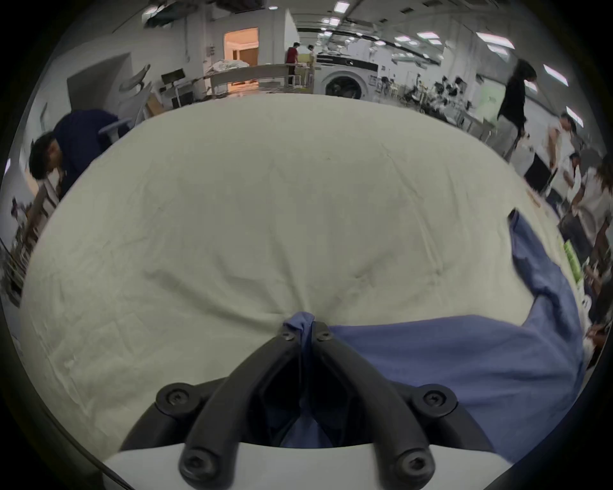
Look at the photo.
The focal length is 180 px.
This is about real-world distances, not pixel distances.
Question: Straight-line distance, the spot at pixel (435,111) to the spot at pixel (345,93)? A rough figure will do. Don't use digits.
Answer: Three hundred sixty-four centimetres.

Question: Which one is more in the foreground, the spot at pixel (435,111) or the spot at pixel (352,88)?
Answer: The spot at pixel (352,88).

Question: Please tell me the depth of the spot at pixel (345,93) as seen from the camera. A rough figure will do. Don't use digits.
Answer: One hundred thirty-three centimetres.

